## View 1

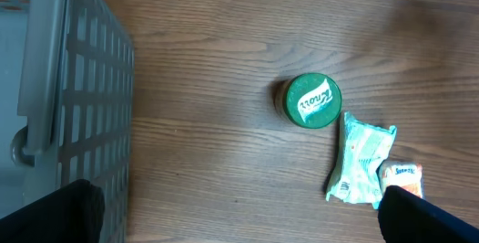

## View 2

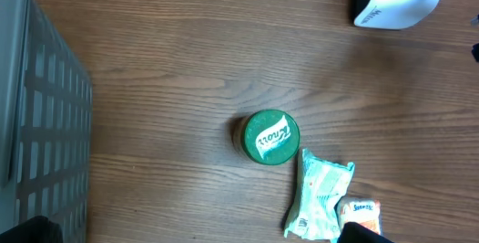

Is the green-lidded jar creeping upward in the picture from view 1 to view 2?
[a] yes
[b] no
b
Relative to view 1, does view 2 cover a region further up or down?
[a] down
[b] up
b
